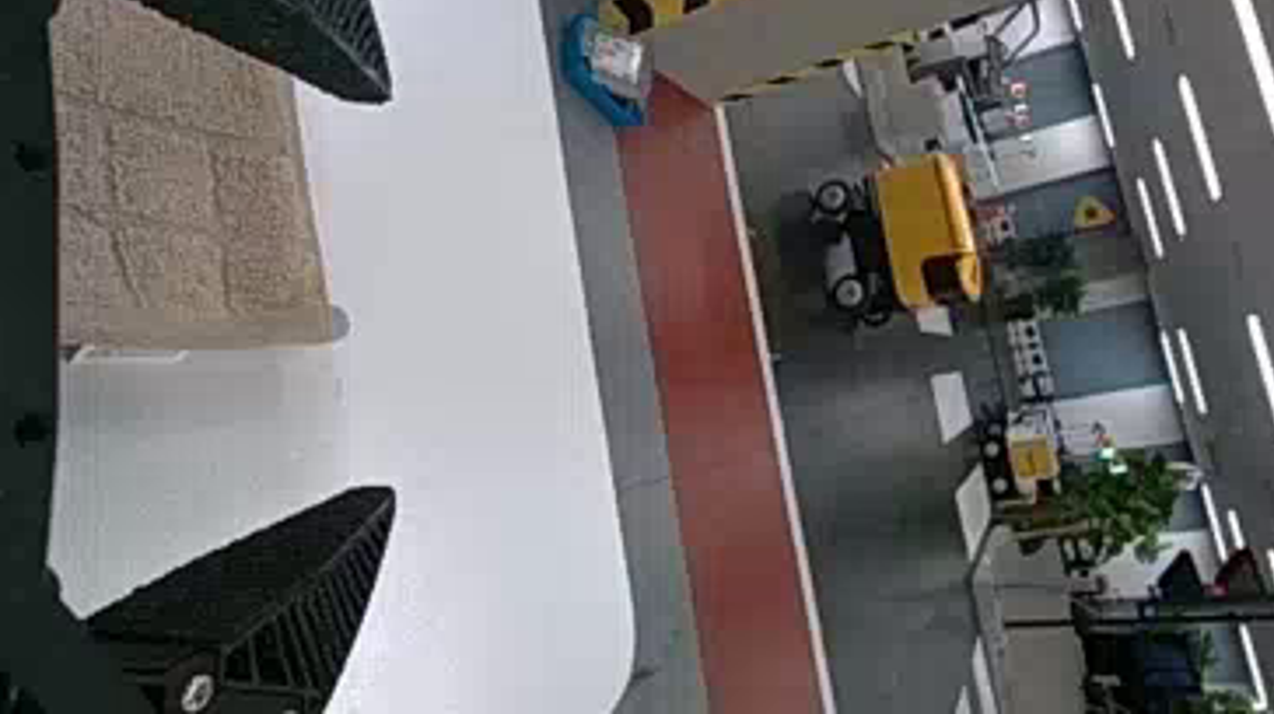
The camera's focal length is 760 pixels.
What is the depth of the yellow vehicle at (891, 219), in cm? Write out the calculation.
True size ≈ 74.5 cm
Endpoints: (879, 171), (914, 310)
Size in pixels = sqrt((914 - 879)^2 + (310 - 171)^2) = 143 px
Depth = focal length * true size / size in pixels = 760 * 74.5 / 143 = 395.9 cm
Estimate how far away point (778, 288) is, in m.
3.351
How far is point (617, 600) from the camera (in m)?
0.371
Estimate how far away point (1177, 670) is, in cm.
1070.5
